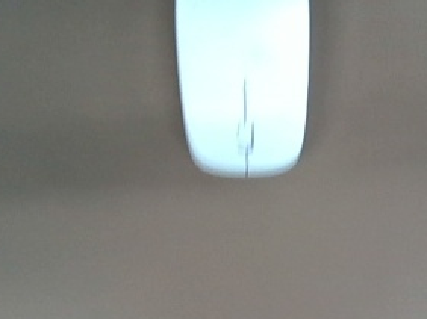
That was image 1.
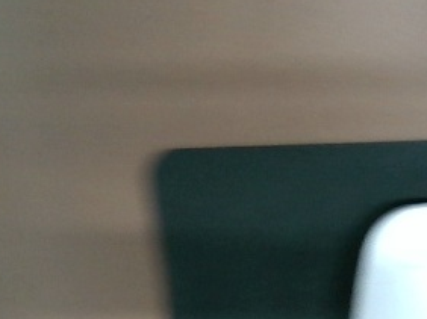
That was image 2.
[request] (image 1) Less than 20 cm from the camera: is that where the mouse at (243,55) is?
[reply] no
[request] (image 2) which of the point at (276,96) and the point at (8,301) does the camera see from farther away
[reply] point at (8,301)
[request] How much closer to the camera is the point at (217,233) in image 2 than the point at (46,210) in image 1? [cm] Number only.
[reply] 10.7
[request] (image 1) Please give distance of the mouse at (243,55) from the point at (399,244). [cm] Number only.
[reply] 15.0
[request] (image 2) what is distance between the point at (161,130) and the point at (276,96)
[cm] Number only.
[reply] 4.3
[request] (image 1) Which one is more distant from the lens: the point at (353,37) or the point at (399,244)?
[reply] point at (399,244)
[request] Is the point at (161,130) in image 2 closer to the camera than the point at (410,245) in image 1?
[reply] yes
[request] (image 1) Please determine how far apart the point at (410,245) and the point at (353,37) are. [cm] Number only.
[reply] 13.4
